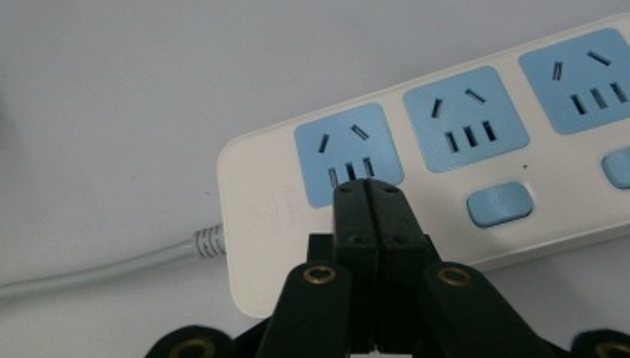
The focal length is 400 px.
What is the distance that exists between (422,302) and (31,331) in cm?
19.5

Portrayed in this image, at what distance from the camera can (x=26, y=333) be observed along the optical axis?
0.184 m

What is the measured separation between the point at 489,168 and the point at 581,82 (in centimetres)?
4.3

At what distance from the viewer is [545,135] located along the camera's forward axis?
12.5 cm

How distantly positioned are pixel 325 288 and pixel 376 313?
0.054ft

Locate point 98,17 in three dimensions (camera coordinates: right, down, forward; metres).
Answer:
(-0.138, -0.104, 0.255)

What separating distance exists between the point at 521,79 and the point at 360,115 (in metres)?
0.057

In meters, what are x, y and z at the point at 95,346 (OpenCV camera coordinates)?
(-0.095, 0.073, 0.173)

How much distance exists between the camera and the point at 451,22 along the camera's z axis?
18.4cm

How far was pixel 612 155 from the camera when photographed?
11.7cm

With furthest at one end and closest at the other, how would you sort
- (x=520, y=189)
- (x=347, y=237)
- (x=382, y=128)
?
(x=382, y=128)
(x=520, y=189)
(x=347, y=237)

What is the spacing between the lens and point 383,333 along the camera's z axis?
0.255 ft

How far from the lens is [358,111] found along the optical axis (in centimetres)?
14.6

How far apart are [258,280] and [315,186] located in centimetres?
3.7

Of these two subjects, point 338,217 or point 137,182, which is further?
point 137,182

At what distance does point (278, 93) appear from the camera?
195 millimetres

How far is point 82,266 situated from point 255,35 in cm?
14.4

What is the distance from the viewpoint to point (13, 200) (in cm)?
21.7

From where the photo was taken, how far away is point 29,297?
191mm

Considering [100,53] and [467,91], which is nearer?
[467,91]

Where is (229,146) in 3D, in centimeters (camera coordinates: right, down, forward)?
(-3.3, -1.3, 15.6)

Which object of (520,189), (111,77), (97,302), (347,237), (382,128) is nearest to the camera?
(347,237)
